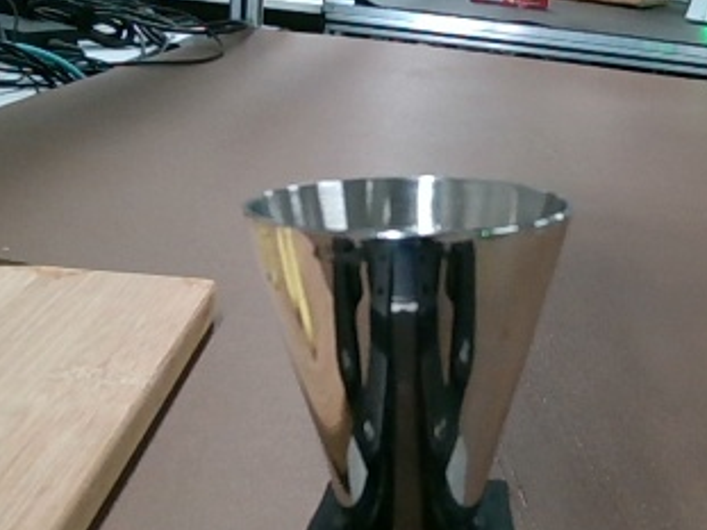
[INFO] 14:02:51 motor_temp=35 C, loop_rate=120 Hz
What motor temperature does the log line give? 35 C
Please determine whether point (235, 92) is closer to the camera than point (57, 497). Reply YES or NO. NO
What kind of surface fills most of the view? A flat, plain brown surface
Range to the shiny metal jigger at (401, 328) (inches)? Just the number. 4.4
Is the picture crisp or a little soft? It's a little soft and grainy, with fine detail slightly blurred.
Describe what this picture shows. A shiny, tapered metal cup stands in the foreground near the corner of a light wooden board, with a tangle of cables in the background.
